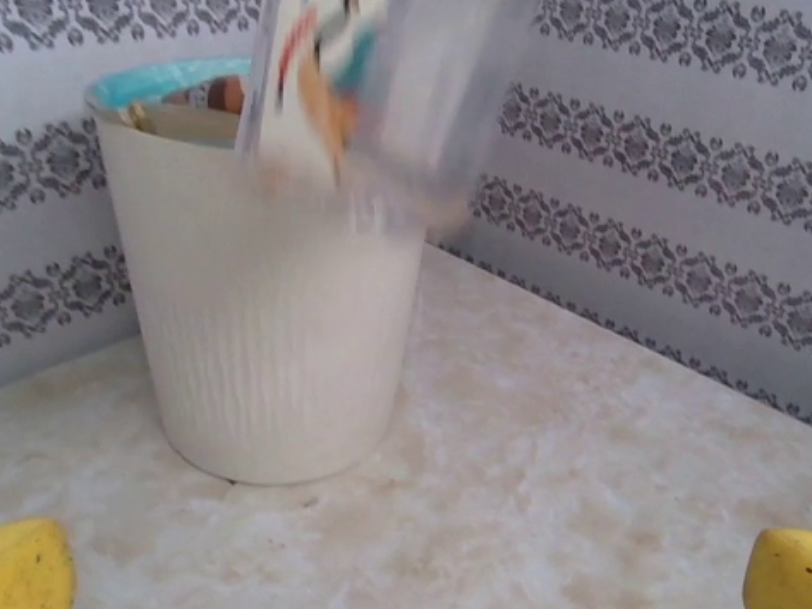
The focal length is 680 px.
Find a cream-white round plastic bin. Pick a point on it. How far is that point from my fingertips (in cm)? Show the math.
Where the fingertips would meet: at (409, 559), depth ≈ 9.4 cm
Cream-white round plastic bin: at (275, 307), depth ≈ 45.9 cm
Ahead = object depth - fingertip depth = 45.9 - 9.4 = 36.5 cm
Right of the fingertips ≈ -8.8 cm
Down from the fingertips ≈ -3.8 cm
Total distance = √(ahead² + right² + down²) = √(36.5² + (-8.8)² + (-3.8)²) = 37.7 cm
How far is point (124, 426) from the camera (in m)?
0.619
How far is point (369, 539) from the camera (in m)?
0.533
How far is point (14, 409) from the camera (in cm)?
62.5
